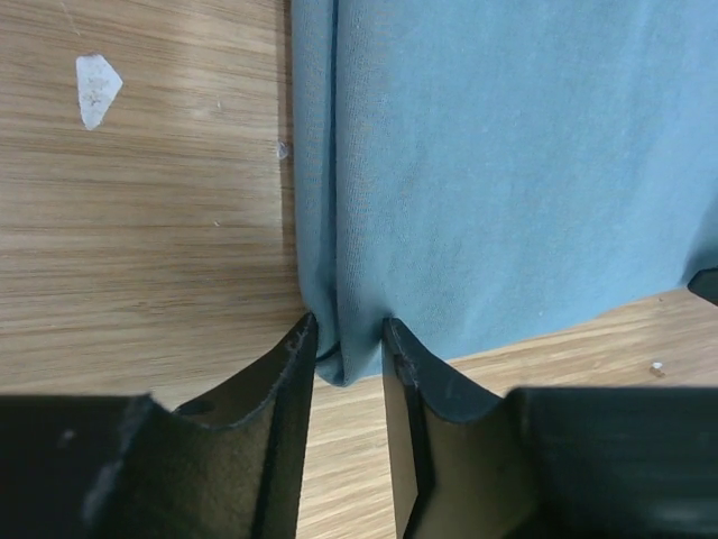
What's farther from the viewpoint: point <351, 509> or point <241, 146>? Answer in a sentence.
Comparing point <241, 146> and point <351, 509>, the more distant object is point <351, 509>.
How far from the camera would you say point <549, 285> is? Use centimetres. Answer in a sentence.
The camera's distance to point <549, 285> comes out to 19.1 centimetres.
How far from the camera would you say point <452, 131> is? Use centimetres. Answer in a sentence.
From the look of it, point <452, 131> is 14.0 centimetres from the camera.
Could you tell me how far apart point <249, 258> and point <150, 145> really are? Use centimetres. Answer in a sentence.
The vector from point <249, 258> to point <150, 145> has a length of 4.1 centimetres.
Let me know the depth of point <143, 245>. Use centimetres. Answer in a sentence.
Point <143, 245> lies at roughly 11.7 centimetres from the camera.
Say the depth of point <249, 258>. Use centimetres. Answer in a sentence.
Point <249, 258> is at a depth of 13.3 centimetres.
